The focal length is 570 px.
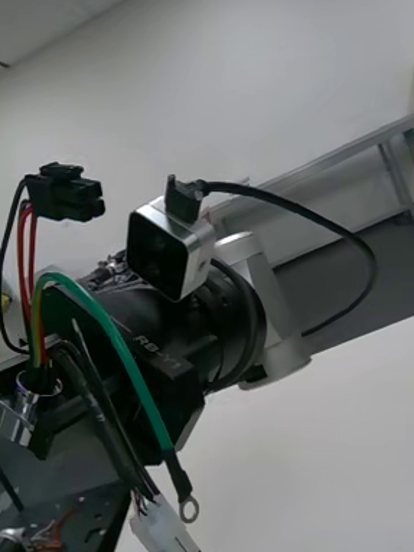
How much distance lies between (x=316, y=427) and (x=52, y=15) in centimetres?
458.5

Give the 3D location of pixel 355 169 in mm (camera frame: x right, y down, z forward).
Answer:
(1307, -936, 5168)

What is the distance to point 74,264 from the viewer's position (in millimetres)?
5429

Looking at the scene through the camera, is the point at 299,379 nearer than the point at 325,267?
Yes

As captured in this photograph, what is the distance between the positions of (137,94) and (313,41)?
1.554 m

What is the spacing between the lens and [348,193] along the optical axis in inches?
204.98

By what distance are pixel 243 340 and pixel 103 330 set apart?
0.102 m

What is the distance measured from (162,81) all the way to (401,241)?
2.450 meters

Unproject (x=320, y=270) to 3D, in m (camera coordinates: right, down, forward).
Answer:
(0.937, -0.041, 4.771)

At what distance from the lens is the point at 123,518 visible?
6.808 feet

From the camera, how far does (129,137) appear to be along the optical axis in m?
5.169

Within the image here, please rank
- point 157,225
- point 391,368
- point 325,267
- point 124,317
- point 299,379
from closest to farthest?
point 157,225, point 124,317, point 391,368, point 299,379, point 325,267

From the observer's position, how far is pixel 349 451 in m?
0.808

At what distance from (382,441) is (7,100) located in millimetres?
5234

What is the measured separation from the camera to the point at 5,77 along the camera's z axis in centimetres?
519.9

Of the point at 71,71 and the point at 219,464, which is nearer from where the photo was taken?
the point at 219,464

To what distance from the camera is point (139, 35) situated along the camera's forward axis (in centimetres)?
503.3

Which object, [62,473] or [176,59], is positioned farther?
[176,59]

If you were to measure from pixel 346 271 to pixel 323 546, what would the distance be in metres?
3.872

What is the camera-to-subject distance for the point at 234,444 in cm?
97.9

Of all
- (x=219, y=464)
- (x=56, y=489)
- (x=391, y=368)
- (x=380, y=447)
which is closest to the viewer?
(x=380, y=447)

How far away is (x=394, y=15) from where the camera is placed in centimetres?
482.1

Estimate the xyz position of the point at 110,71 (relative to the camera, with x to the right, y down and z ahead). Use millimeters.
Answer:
(-860, -1811, 5101)
